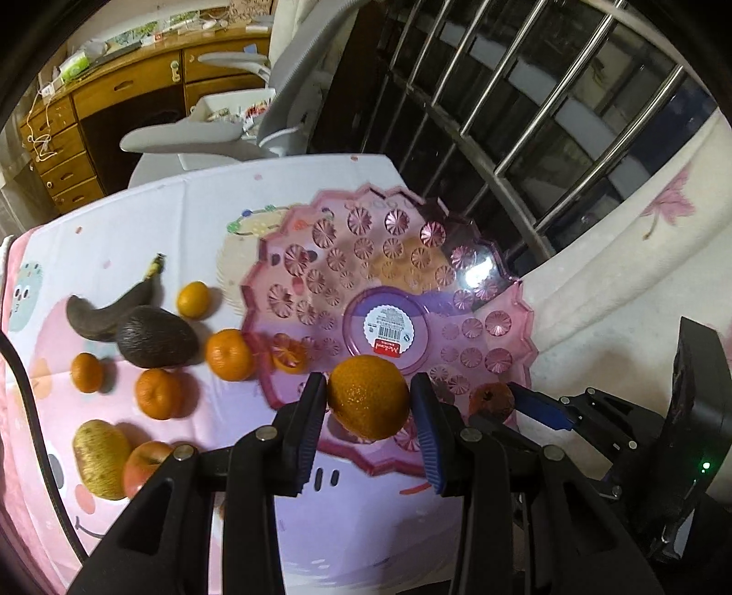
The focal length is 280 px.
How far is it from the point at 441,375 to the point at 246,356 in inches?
7.40

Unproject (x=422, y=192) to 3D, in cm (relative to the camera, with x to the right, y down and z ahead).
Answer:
(13.1, -26.9, 59.4)

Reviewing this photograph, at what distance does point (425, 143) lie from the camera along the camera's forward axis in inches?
20.89

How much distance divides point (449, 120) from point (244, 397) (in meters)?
0.570

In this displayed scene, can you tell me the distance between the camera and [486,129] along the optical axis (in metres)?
0.386

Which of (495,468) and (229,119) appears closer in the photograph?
(495,468)

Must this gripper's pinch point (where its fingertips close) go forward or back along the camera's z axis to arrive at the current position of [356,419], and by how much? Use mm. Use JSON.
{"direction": "back", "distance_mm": 25}

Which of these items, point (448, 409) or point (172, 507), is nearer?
point (172, 507)

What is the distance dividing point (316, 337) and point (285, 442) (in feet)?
0.604

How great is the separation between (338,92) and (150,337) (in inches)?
33.90

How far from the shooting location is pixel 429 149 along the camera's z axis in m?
0.524

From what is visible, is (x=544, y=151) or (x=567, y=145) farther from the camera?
(x=544, y=151)

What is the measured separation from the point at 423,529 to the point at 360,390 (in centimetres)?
22.3

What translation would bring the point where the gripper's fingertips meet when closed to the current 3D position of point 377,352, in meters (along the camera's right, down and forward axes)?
(0.013, 0.006, 0.146)

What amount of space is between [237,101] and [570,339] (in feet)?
3.260

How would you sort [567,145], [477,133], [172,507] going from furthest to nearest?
1. [477,133]
2. [567,145]
3. [172,507]

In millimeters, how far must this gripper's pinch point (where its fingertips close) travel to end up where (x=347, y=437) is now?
76

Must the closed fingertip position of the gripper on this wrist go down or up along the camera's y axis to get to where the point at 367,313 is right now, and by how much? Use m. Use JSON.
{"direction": "up", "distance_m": 0.032}

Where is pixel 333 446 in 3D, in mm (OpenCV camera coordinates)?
(-20, 89, 170)

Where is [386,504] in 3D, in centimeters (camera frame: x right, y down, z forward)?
(2.0, 18.1, 21.9)

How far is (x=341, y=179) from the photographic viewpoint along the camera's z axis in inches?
14.75

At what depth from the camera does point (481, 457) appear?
0.206 ft

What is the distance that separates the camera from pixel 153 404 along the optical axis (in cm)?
17.4

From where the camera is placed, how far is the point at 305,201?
340 millimetres

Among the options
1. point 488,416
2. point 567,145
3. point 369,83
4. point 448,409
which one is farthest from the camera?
point 369,83

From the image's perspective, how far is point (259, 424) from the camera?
224 millimetres

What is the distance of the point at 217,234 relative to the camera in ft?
0.947
